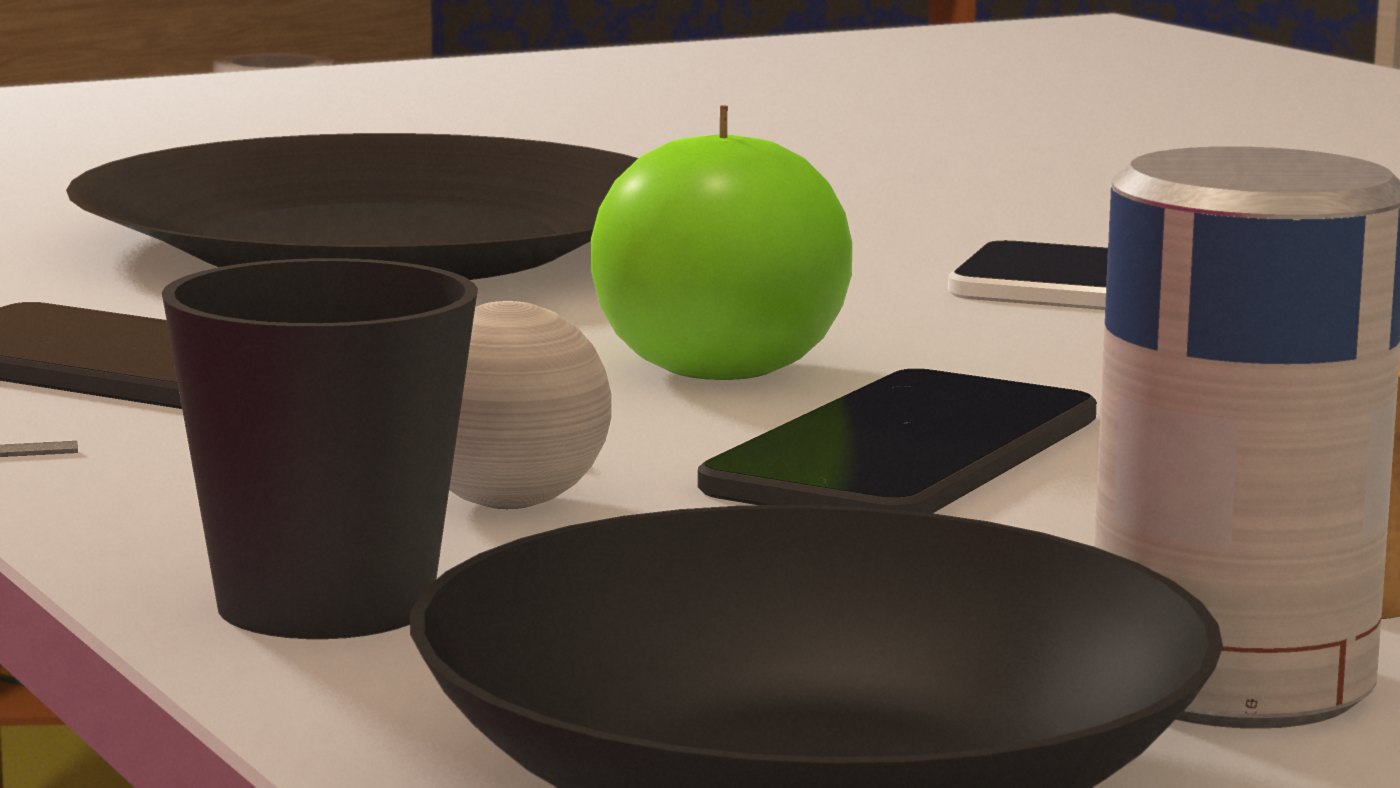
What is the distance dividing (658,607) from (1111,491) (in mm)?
106

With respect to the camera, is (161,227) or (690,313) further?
(161,227)

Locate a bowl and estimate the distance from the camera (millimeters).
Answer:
[813,651], 728 millimeters

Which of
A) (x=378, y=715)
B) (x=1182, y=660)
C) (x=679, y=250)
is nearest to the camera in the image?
(x=1182, y=660)

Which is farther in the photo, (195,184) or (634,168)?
(195,184)

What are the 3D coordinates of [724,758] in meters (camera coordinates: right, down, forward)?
(0.005, 0.067, 0.587)

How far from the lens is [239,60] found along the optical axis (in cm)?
289.3

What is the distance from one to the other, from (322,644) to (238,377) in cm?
6.9

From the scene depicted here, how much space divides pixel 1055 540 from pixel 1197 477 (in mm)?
40

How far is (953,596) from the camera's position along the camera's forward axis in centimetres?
73.0

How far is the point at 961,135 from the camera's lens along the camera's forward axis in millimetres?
1481

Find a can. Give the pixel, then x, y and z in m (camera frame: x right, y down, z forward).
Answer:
[1256, 412], at (0.121, 0.004, 0.691)

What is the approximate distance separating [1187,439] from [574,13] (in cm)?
476.7

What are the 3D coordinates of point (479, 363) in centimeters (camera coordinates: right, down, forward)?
(-5.9, -0.8, 84.6)

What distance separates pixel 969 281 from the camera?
1.137 meters

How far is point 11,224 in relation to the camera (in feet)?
4.093

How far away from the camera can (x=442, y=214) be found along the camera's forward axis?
1258 millimetres

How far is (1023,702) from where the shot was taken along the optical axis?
0.700 m

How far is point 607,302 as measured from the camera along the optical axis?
1.003 meters
